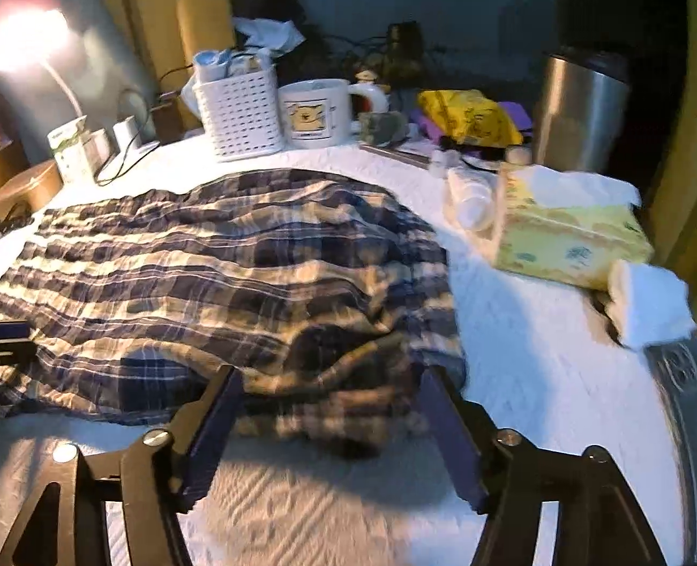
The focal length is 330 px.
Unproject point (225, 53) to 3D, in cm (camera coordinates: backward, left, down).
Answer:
(-31.0, 14.6, -28.3)

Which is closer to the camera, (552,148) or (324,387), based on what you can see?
(324,387)

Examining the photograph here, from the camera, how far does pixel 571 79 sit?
18.2cm

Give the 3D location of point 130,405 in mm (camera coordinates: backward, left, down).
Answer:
(-140, 116, 66)

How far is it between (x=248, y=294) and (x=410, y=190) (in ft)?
0.655

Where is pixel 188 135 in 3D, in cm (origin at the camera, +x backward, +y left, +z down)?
(-43.0, 24.5, -23.0)

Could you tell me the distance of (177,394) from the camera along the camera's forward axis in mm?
144

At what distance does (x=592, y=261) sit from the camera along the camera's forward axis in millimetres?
181

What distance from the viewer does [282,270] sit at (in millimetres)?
195

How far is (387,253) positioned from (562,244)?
0.121 m

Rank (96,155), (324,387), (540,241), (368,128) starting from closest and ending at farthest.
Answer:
(324,387) → (540,241) → (368,128) → (96,155)

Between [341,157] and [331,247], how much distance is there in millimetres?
221

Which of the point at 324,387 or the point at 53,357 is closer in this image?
the point at 324,387

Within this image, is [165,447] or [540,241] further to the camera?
[540,241]

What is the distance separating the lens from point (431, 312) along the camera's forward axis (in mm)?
158

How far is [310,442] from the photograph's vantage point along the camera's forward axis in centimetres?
14.7

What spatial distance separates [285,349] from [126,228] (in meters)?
0.246

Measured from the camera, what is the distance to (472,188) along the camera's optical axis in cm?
24.5

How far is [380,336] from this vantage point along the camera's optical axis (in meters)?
0.149

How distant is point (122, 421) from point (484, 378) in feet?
0.668

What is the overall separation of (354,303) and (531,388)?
110mm

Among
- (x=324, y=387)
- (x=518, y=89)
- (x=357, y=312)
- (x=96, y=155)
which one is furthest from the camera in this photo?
(x=518, y=89)

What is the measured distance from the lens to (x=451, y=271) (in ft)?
0.737
